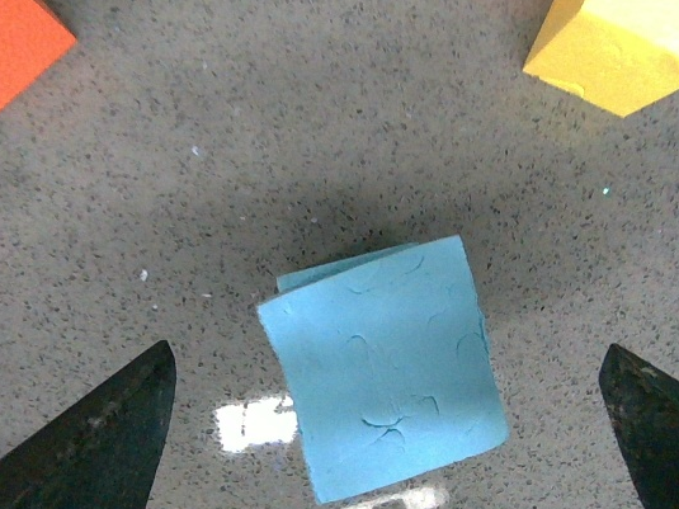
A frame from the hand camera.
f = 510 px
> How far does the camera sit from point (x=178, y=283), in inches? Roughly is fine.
10
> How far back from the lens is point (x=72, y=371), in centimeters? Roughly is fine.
25
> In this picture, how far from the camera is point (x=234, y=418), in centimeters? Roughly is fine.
25
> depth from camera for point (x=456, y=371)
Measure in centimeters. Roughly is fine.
14
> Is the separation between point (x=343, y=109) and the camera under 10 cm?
no
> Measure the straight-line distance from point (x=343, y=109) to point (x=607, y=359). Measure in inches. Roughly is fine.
8
